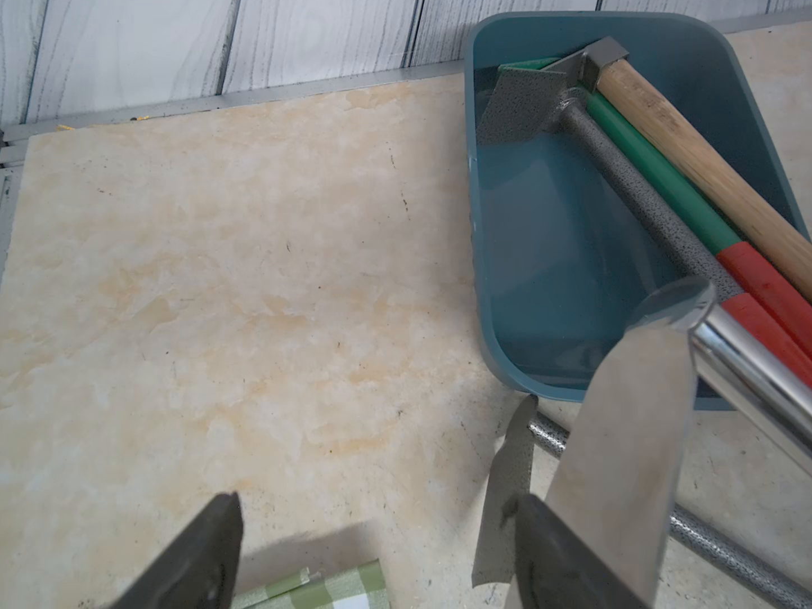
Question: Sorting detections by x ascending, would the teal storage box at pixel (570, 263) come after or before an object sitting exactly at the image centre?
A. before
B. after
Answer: B. after

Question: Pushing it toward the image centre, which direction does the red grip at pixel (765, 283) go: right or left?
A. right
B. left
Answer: B. left

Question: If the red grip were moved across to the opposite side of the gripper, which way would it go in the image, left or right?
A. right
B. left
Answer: B. left

